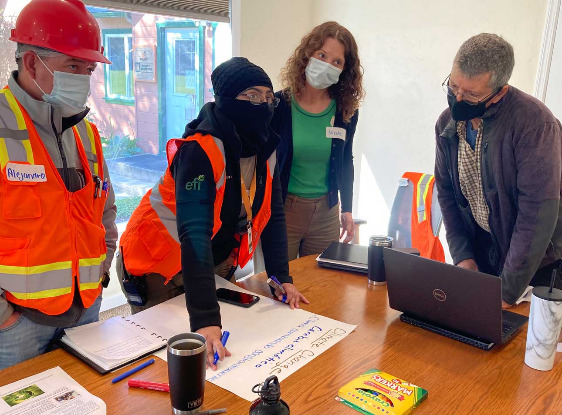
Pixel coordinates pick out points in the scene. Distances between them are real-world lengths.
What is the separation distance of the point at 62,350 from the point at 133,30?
2665 millimetres

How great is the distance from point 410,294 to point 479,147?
60 cm

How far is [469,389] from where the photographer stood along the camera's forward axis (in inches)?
43.0

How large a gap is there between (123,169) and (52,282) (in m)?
2.28

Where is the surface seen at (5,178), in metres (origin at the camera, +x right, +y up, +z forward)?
(-0.71, 0.08, 1.25)

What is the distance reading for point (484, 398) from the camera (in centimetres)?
106

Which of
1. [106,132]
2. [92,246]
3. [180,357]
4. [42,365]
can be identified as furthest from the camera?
[106,132]

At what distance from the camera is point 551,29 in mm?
2916

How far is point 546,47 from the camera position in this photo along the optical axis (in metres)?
2.94

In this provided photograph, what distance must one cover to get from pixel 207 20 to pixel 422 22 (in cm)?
151

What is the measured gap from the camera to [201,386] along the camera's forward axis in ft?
3.19

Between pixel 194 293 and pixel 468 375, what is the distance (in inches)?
27.6

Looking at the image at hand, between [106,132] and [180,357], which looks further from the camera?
[106,132]

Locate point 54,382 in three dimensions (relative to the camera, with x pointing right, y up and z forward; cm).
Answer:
(-50, -38, 106)

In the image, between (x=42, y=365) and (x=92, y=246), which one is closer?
(x=42, y=365)

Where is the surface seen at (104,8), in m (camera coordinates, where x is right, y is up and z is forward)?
(-1.04, 1.18, 2.87)

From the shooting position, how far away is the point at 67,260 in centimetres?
136

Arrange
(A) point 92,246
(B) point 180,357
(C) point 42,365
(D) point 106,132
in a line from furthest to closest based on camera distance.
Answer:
(D) point 106,132 → (A) point 92,246 → (C) point 42,365 → (B) point 180,357

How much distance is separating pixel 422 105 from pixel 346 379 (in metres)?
2.83

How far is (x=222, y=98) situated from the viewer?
1479mm

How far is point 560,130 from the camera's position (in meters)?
1.51

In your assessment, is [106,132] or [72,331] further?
[106,132]

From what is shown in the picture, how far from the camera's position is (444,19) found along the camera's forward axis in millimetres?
3318
